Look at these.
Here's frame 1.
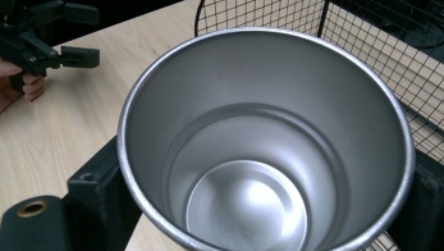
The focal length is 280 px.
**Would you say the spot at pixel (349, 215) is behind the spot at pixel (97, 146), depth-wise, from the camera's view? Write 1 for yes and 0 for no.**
0

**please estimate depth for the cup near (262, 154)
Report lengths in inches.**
The depth is 5.1 in.

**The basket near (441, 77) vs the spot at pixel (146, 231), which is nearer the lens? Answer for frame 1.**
The spot at pixel (146, 231) is nearer.

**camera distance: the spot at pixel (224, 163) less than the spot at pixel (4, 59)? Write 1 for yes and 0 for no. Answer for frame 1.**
1

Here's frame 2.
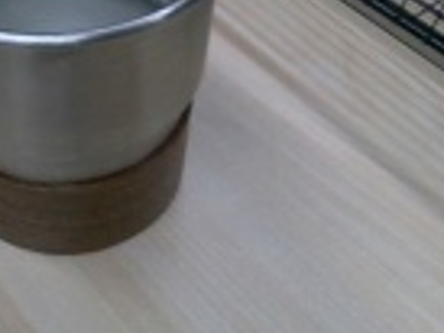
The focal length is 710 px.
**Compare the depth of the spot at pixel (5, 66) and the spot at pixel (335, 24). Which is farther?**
The spot at pixel (335, 24), I'd say.

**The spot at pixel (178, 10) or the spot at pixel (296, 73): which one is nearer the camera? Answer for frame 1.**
The spot at pixel (296, 73) is in front.

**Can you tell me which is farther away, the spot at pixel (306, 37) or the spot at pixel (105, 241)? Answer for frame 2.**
The spot at pixel (306, 37), I'd say.

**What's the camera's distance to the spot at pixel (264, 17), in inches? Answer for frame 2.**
That's 10.2 in.

